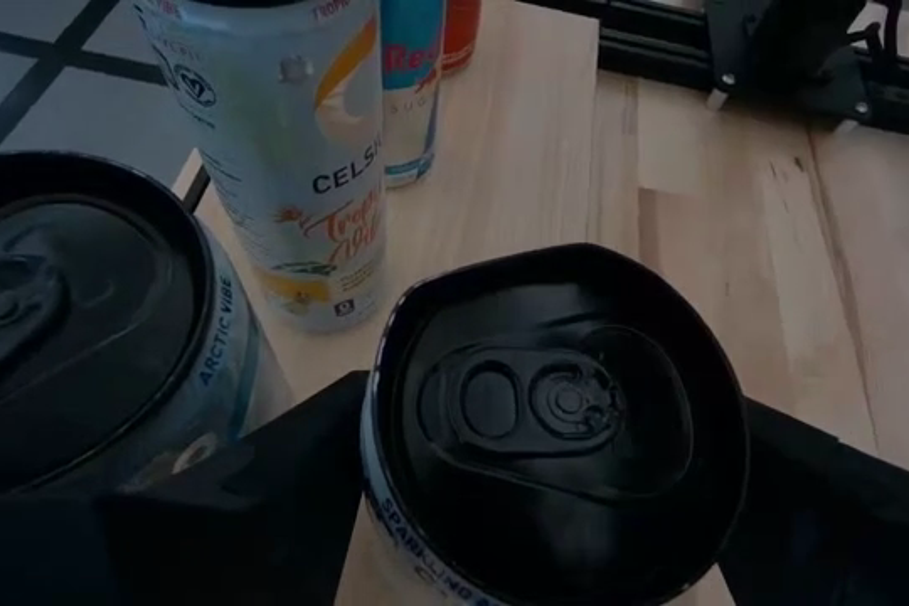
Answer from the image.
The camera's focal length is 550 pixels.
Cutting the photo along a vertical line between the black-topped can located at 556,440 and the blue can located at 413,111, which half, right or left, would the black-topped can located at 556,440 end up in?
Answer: Right
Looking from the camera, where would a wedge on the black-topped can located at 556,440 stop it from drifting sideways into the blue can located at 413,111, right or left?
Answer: Left
